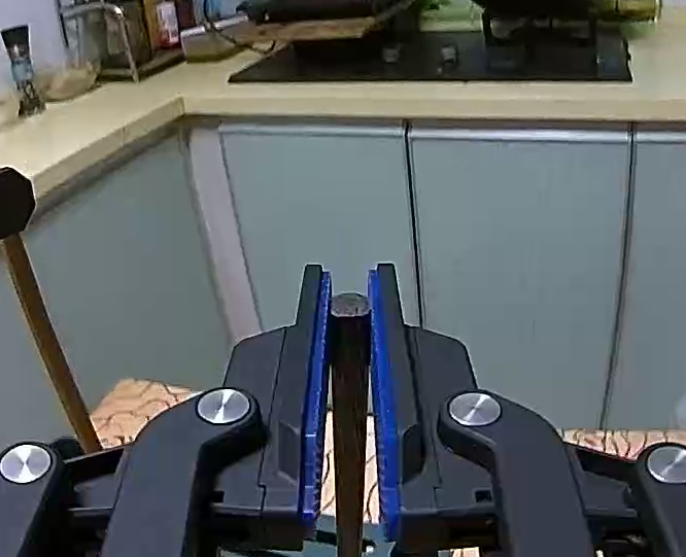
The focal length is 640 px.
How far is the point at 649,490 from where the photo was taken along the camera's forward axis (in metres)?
0.07

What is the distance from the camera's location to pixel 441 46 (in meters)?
1.17

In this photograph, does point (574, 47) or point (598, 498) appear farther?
point (574, 47)

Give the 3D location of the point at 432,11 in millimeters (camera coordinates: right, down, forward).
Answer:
(217, -634, 1416)

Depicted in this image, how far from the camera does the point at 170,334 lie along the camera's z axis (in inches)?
48.29

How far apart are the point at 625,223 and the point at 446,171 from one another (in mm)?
311

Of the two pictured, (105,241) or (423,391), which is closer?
(423,391)

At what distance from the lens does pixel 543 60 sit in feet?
3.42

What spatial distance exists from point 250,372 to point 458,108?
0.92 m

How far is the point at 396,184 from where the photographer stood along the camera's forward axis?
107.2 centimetres

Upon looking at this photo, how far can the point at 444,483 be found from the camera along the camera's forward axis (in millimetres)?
77

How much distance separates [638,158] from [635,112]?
2.90 inches

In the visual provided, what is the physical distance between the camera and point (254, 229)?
1248 millimetres

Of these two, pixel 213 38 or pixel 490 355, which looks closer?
pixel 490 355

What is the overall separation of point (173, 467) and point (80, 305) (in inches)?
39.32

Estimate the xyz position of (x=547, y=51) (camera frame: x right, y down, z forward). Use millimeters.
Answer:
(382, -407, 1076)

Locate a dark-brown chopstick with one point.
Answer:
(347, 487)

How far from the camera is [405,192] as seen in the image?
42.23 inches
